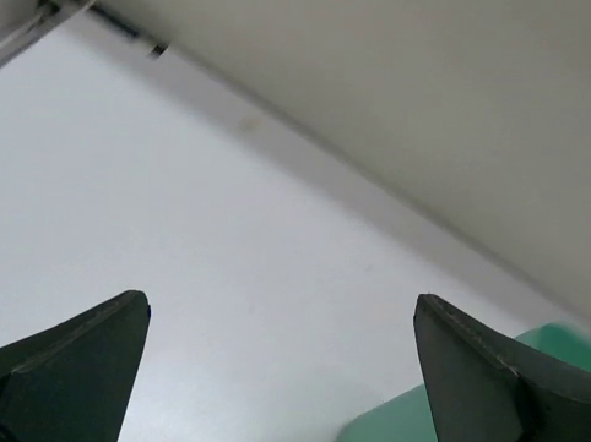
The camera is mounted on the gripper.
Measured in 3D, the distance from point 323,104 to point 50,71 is 13.9in.
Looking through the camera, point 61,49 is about 23.8in away.
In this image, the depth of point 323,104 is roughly 27.5in.
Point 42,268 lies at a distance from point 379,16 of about 18.4in.
